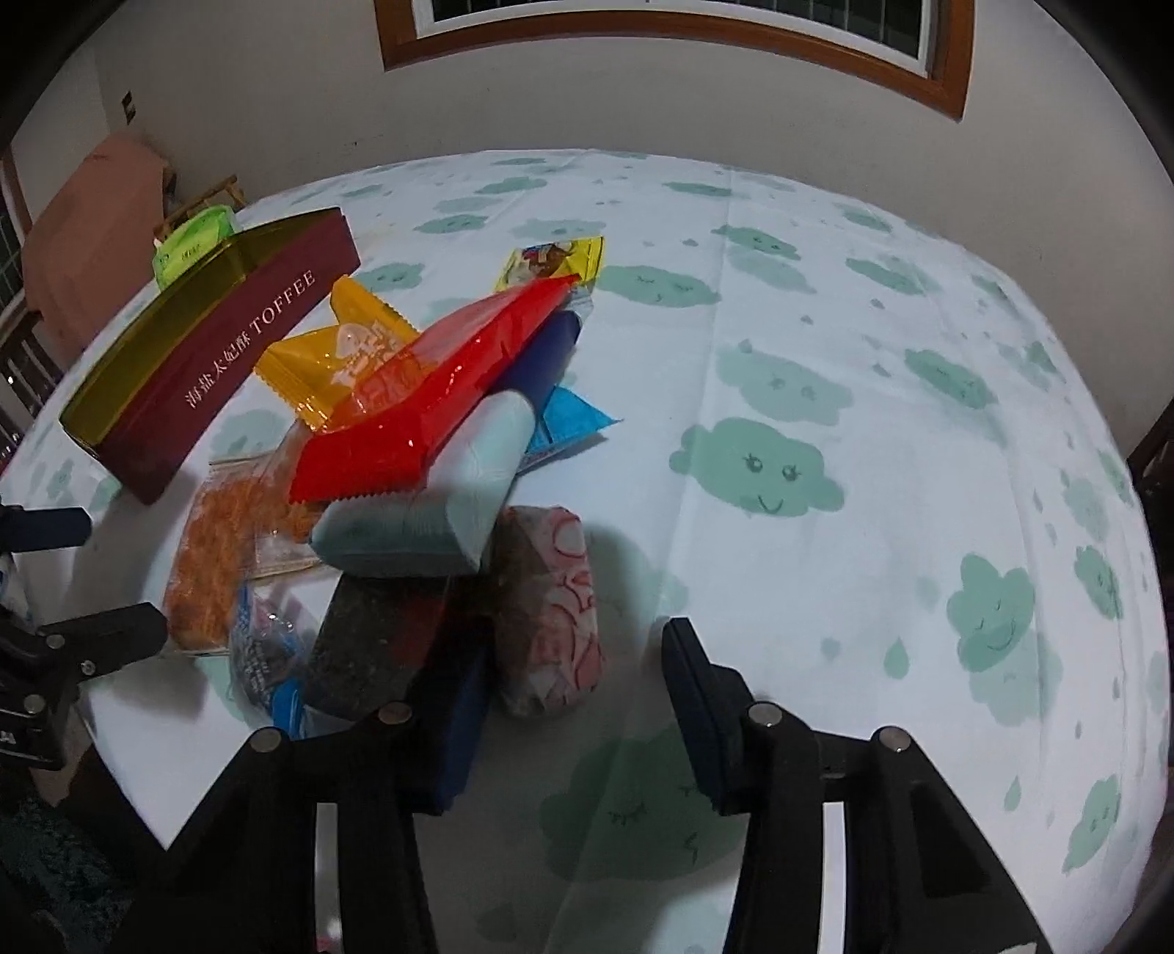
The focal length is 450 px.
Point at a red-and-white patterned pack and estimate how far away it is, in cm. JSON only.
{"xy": [551, 610], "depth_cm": 10.6}
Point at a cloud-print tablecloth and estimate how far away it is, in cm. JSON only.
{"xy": [844, 441], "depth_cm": 16.4}
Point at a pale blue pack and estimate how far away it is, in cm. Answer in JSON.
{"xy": [434, 507], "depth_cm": 8.5}
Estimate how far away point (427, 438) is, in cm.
9.0
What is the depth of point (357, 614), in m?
0.106
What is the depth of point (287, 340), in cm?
11.8
